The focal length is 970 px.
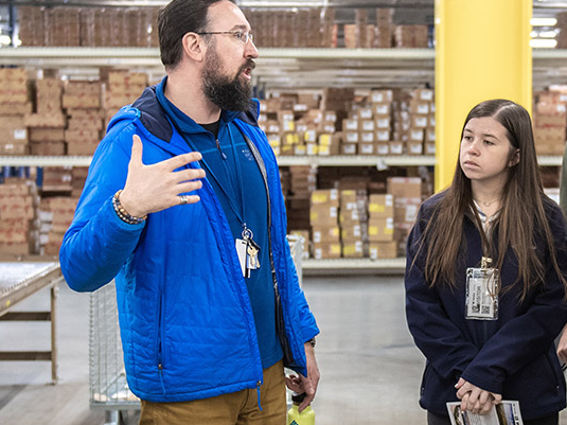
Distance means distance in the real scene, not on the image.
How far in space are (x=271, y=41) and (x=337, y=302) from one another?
275 centimetres

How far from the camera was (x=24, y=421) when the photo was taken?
5.10 m

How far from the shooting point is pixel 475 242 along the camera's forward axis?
96.3 inches

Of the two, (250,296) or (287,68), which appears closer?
(250,296)

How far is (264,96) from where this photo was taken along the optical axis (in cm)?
1249

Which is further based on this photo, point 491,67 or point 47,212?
point 47,212

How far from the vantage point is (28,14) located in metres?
9.66

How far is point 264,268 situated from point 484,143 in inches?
25.5

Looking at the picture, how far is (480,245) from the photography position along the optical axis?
2443mm

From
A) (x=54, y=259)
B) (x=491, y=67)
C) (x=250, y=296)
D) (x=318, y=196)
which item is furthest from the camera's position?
(x=318, y=196)

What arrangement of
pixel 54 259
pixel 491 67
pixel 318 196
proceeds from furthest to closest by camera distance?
pixel 318 196, pixel 54 259, pixel 491 67

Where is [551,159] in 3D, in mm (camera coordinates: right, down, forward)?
(2571, -511, 9077)

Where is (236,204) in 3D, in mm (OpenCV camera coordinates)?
(-105, -20, 2293)

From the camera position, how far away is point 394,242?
937 cm

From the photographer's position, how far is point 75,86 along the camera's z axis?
30.8ft

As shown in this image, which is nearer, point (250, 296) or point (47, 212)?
point (250, 296)

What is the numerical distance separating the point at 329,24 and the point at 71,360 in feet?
14.9

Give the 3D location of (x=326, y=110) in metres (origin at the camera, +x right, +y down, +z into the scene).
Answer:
(0.44, -1.00, 9.58)

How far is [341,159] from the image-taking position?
9.38 m

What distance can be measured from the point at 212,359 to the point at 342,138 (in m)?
7.44

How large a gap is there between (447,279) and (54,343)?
374 centimetres

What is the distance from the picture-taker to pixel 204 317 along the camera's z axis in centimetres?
215

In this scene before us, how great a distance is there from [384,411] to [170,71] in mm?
3147
